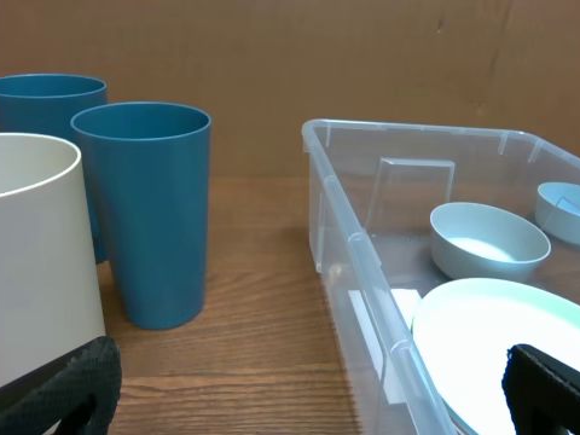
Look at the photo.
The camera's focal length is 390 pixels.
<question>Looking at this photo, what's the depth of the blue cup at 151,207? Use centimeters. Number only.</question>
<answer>26.1</answer>
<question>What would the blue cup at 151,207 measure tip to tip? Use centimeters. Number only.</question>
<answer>18.0</answer>
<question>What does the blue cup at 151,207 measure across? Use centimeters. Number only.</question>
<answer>7.6</answer>
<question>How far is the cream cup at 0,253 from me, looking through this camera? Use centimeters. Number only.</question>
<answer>16.8</answer>
